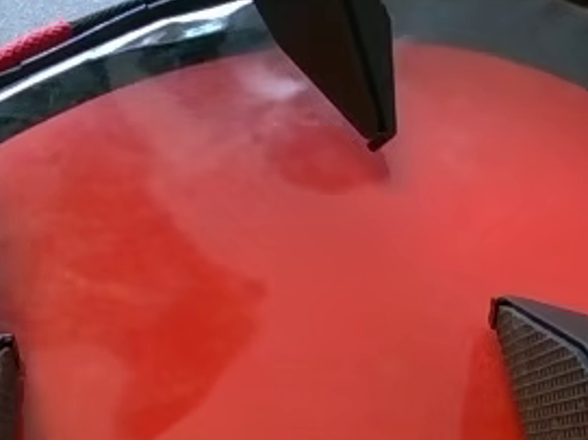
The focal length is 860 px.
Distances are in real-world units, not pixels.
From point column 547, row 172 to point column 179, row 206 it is 65 millimetres.
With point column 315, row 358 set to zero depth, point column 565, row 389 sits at -22 millimetres.
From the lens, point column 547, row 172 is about 155 millimetres away.
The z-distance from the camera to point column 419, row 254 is 143 millimetres.
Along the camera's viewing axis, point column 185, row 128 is 153 millimetres out.
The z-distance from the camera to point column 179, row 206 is 143 millimetres.
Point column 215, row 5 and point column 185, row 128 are 35 millimetres apart.
